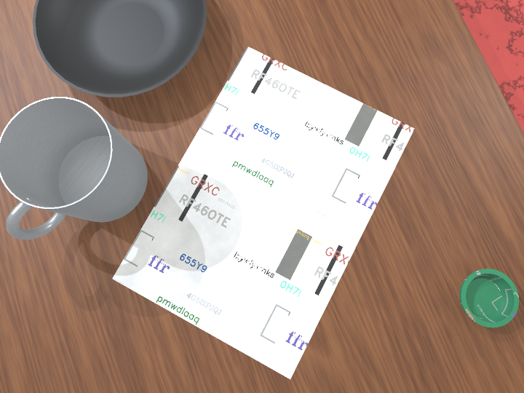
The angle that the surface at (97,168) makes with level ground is 0°.
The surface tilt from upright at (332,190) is 90°.
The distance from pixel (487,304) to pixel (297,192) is 225 mm.
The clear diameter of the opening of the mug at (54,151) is 94 mm.
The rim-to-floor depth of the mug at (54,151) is 102 mm.
